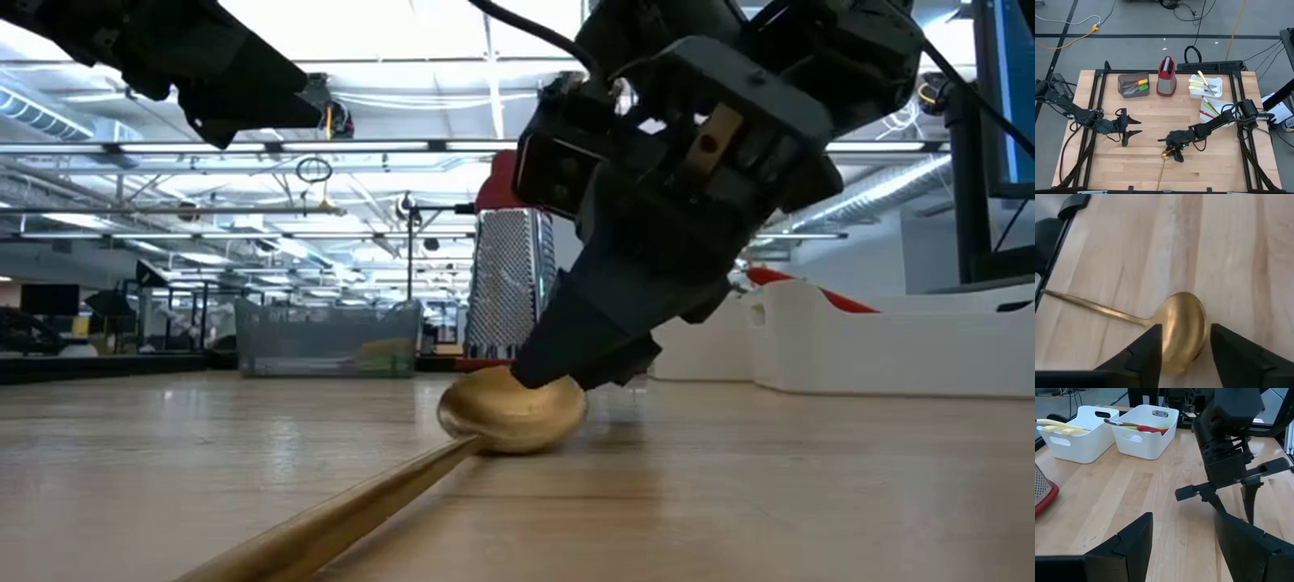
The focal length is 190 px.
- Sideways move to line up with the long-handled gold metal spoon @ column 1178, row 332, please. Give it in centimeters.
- left by 0.4 cm
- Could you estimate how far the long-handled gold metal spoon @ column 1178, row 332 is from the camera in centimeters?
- 10.8 cm
